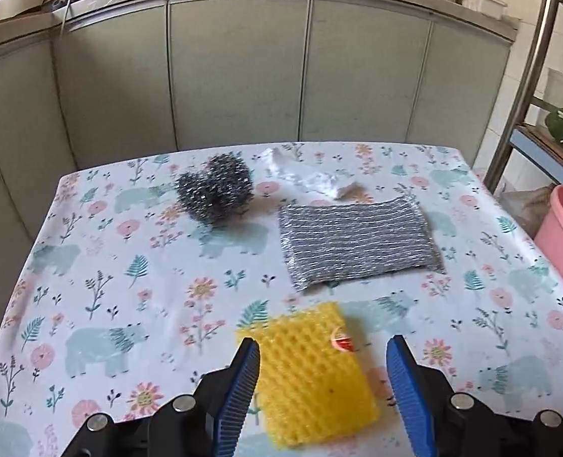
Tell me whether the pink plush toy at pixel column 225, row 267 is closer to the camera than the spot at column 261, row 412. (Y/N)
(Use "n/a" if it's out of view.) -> n/a
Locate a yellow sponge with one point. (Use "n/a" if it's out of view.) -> column 313, row 376
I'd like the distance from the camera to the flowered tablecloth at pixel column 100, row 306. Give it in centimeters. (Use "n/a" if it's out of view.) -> 19.4
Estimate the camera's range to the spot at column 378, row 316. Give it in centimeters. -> 19.3
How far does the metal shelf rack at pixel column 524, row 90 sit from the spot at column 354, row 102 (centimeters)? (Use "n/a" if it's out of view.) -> 55.8
